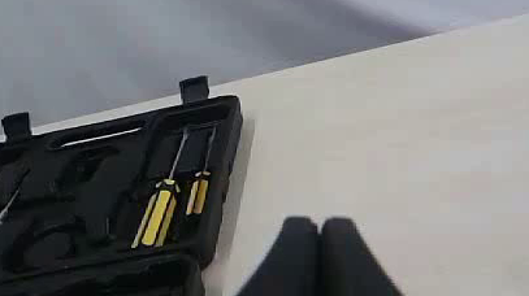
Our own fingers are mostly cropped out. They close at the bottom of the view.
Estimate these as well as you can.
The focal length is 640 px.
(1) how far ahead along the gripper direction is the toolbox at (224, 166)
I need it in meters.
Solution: 0.369 m
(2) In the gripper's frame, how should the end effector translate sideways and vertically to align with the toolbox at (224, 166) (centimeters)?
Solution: Left 6.1 cm, then down 15.4 cm
